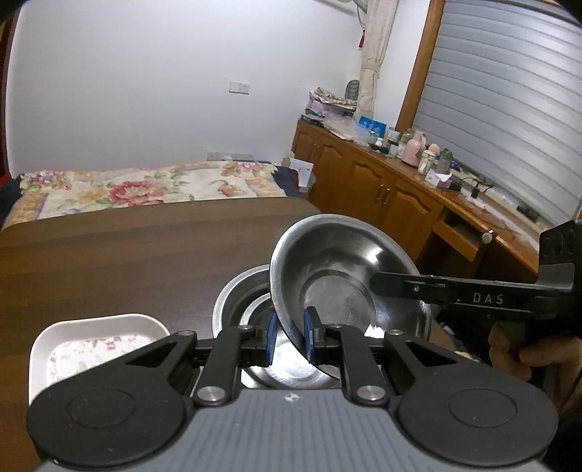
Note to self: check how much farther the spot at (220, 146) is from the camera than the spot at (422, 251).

0.70 m

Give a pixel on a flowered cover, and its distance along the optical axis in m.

(138, 185), 1.05 m

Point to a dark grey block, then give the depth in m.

no dark grey block in this image

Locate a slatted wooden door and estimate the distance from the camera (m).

slatted wooden door not found

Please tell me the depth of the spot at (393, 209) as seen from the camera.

1.44 m

